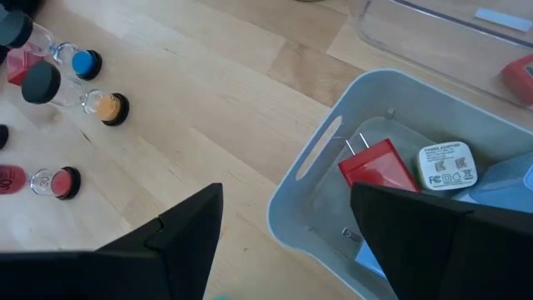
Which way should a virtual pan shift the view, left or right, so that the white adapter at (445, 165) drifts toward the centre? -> right
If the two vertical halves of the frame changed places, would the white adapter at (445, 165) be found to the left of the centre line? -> yes
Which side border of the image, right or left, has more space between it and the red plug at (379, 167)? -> left
